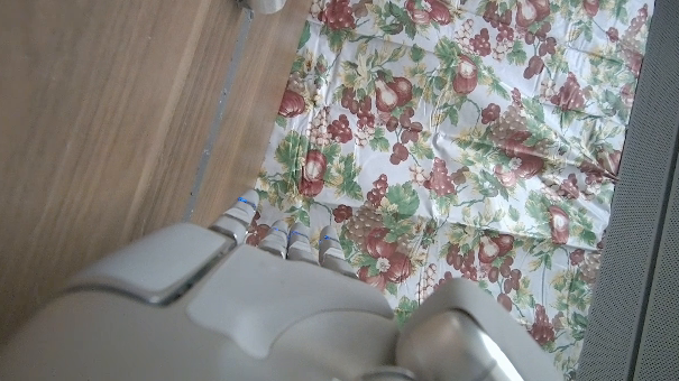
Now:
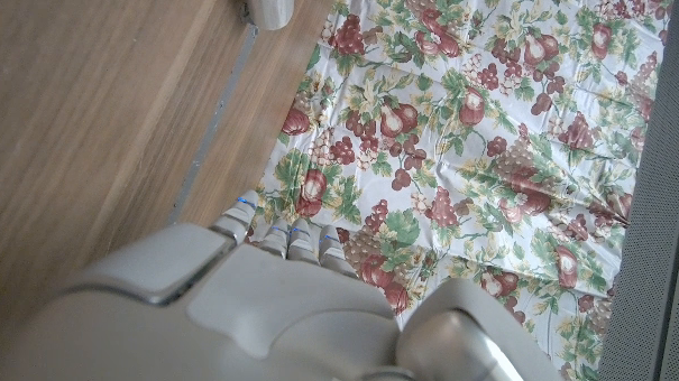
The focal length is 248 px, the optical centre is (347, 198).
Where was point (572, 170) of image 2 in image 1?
[564, 132]
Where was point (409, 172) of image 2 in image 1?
[406, 145]
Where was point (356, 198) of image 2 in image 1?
[356, 175]
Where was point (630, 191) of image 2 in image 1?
[619, 148]
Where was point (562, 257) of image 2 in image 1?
[555, 216]
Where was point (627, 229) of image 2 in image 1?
[616, 184]
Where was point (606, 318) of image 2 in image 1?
[595, 269]
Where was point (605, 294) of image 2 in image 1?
[595, 247]
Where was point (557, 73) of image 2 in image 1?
[548, 34]
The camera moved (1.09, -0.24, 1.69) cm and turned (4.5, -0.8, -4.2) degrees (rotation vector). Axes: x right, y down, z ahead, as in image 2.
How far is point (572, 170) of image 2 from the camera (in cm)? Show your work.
In image 1: (564, 132)
Lens distortion: small
Corrected for the turn = (564, 132) rotated by (-4.5, 0.8, 4.2) degrees = (570, 168)
Shift in x = 570 − 572 = -2 px, too small to triangulate
Depth by eye ≈ 61.5 cm
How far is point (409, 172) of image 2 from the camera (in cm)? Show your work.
In image 1: (406, 145)
Lens distortion: small
Corrected for the turn = (406, 145) rotated by (-4.5, 0.8, 4.2) degrees = (412, 169)
Shift in x = 412 − 409 = 3 px, too small to triangulate
Depth by eye ≈ 57.6 cm
